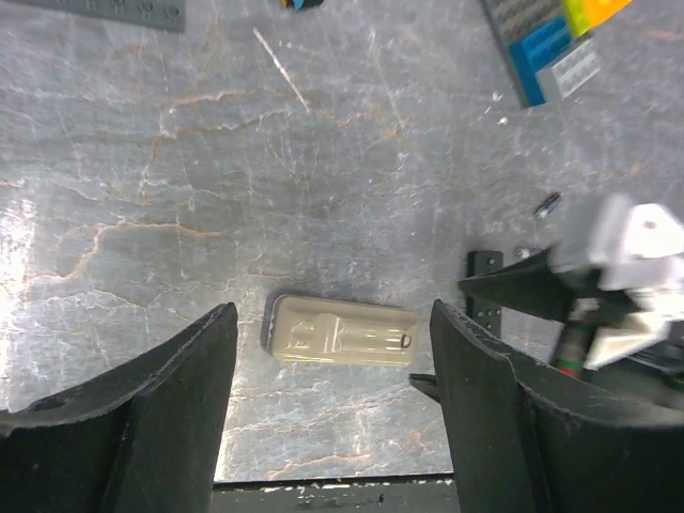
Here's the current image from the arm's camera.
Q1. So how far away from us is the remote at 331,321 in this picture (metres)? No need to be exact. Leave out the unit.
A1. 0.35

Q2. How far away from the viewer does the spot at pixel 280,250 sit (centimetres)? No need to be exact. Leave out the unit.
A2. 35

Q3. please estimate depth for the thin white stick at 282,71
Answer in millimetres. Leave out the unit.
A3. 346

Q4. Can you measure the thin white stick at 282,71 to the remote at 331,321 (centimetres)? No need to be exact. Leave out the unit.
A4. 19

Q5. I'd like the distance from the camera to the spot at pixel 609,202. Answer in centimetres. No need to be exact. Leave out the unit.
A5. 20

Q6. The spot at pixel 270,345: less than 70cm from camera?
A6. Yes.

